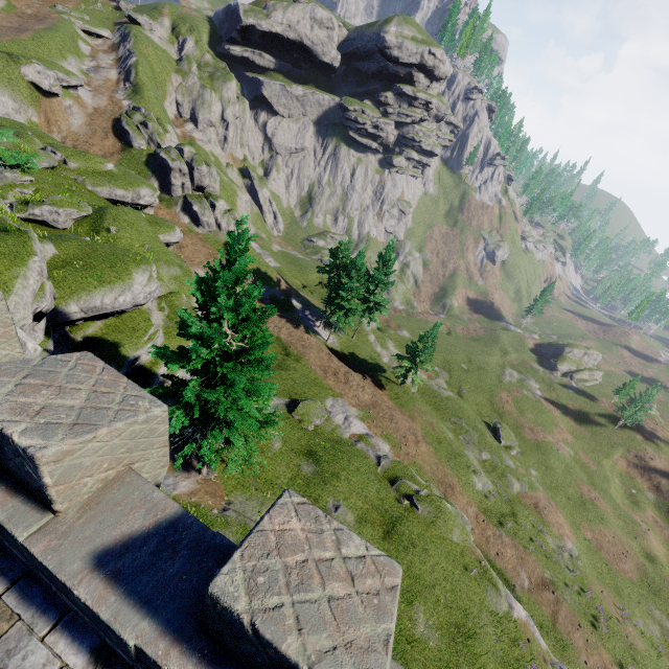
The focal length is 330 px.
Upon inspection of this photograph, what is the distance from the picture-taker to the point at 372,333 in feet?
178

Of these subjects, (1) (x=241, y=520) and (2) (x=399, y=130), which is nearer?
(1) (x=241, y=520)

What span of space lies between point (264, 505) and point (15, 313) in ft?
50.1

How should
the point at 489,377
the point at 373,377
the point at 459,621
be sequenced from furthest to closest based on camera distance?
the point at 489,377 → the point at 373,377 → the point at 459,621

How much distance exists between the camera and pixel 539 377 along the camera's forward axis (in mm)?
65625

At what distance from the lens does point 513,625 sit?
20266 mm

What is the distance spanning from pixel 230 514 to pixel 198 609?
1663cm

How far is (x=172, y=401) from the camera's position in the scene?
21.3m

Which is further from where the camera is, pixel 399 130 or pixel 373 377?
pixel 399 130

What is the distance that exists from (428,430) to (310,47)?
7424cm

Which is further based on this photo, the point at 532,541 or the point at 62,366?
the point at 532,541

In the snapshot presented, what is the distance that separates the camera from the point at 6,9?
158ft

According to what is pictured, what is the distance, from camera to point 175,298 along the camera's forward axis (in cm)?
2609

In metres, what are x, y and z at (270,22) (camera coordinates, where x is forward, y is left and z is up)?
(63.56, 12.22, 59.29)

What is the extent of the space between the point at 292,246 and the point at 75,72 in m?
40.4

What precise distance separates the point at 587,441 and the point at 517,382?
45.4ft

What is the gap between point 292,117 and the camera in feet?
234

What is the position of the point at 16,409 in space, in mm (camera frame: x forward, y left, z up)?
(2859, 2721, -639)

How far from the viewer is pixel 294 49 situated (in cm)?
6712

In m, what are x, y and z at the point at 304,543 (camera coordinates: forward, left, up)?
(2.95, 0.26, -1.84)

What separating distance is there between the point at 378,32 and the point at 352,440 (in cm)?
7720

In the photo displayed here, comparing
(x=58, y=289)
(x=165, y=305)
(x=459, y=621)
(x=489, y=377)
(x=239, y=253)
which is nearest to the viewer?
(x=239, y=253)

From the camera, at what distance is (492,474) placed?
38.4 m
